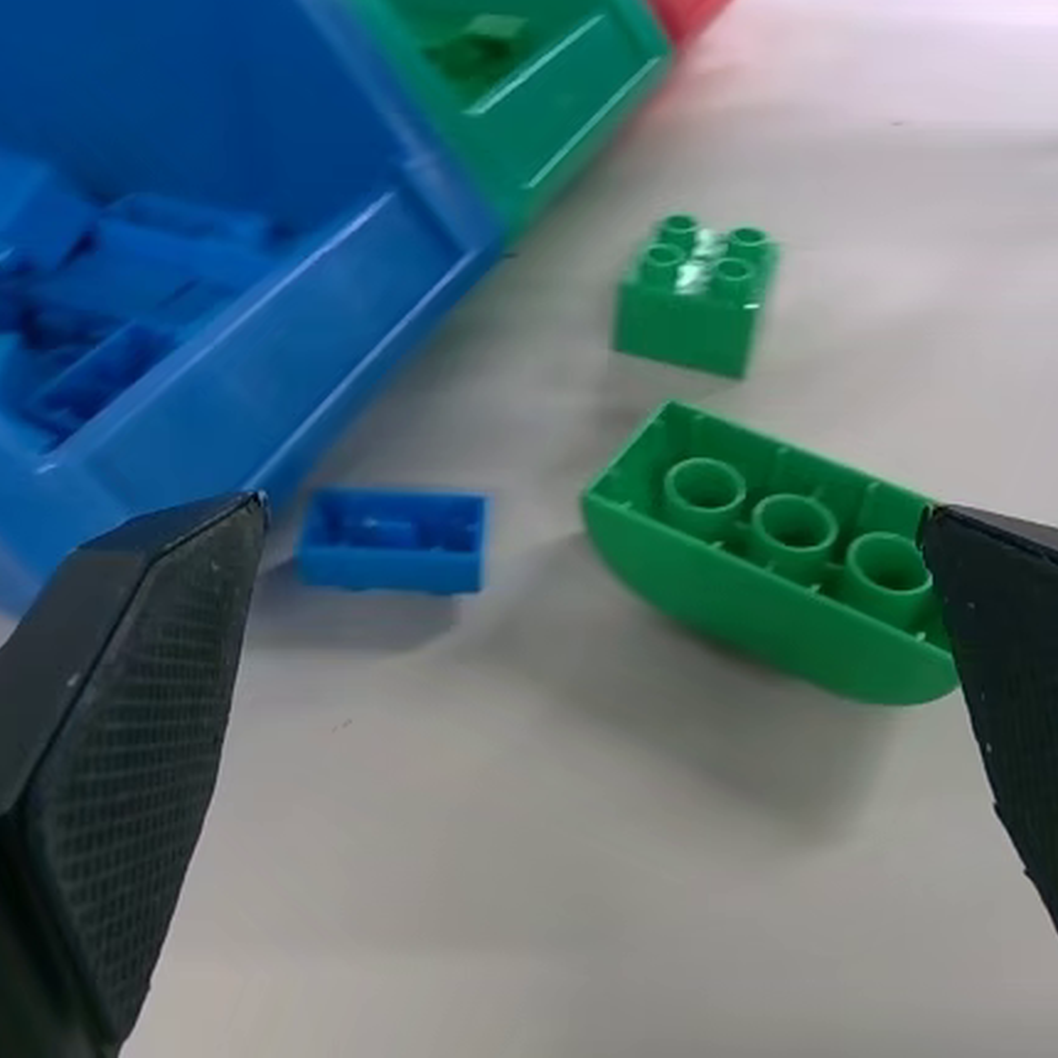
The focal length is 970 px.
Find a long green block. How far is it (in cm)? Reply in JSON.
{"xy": [776, 579], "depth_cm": 14.8}
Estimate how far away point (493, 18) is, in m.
0.279
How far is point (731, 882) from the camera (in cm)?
13.1
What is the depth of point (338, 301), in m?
0.171
